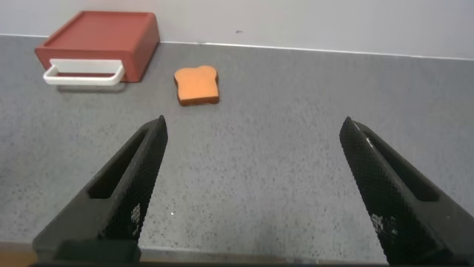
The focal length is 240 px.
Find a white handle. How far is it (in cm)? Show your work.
Location: (64, 66)
Edges: (46, 71), (124, 73)
Span in the image = √((124 − 46)² + (73 − 71)²) = 78 px
Real span ≈ 15.6 cm
Distance from the camera = focal length × real span / span in the image = 240 × 15.6 / 78 = 48.0 cm
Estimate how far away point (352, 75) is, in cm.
59.2
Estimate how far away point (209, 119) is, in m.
0.47
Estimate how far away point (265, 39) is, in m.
0.67
